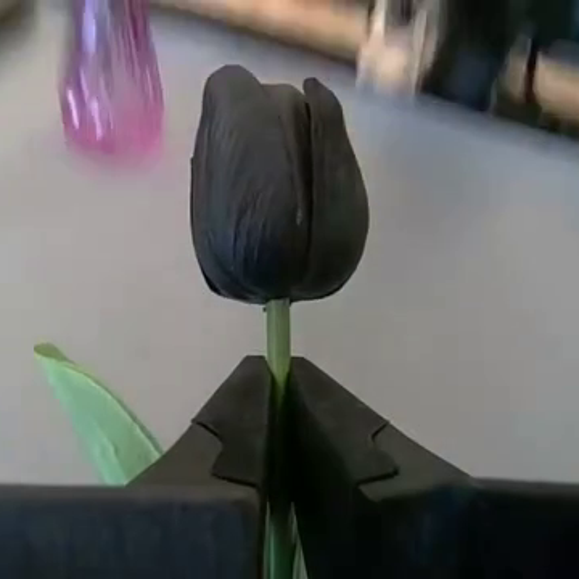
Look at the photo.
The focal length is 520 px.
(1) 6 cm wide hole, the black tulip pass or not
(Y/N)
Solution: Y
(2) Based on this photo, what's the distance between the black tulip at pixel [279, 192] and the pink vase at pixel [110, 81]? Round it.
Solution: A string stretched from the black tulip at pixel [279, 192] to the pink vase at pixel [110, 81] would measure 26 cm.
